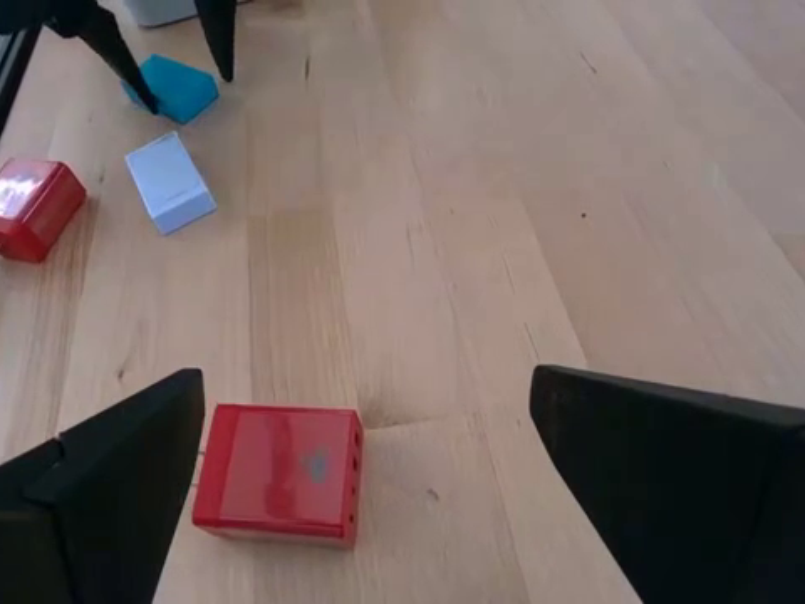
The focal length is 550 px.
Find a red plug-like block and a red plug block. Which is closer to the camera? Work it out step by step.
Red plug-like block: at (282, 462), depth: about 19.4 cm
Red plug block: at (14, 220), depth: about 29.6 cm
Compare the depths: 19.4 < 29.6
Closer to the camera: red plug-like block
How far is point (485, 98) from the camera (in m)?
0.317
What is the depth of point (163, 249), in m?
0.300
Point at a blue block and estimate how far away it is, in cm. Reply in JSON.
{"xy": [181, 84], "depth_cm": 35.8}
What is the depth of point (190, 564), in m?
0.207
